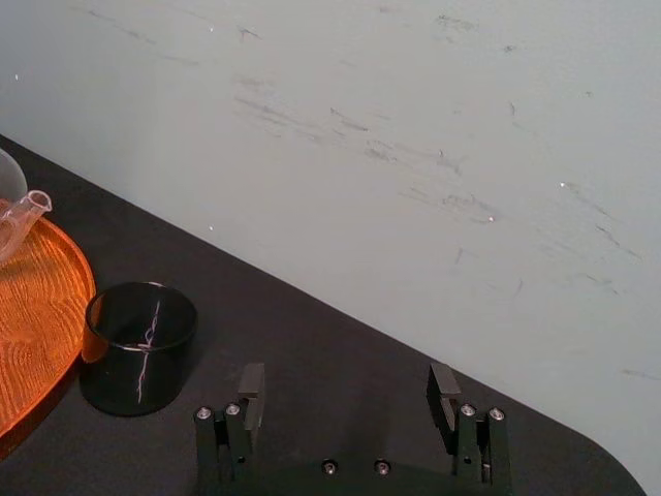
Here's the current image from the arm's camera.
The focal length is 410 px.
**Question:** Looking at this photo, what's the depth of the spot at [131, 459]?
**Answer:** 23.3cm.

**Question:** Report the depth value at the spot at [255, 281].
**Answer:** 43.5cm.

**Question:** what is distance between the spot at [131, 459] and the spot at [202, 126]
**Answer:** 31.9cm.

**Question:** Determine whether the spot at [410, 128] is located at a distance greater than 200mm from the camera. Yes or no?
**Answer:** Yes.

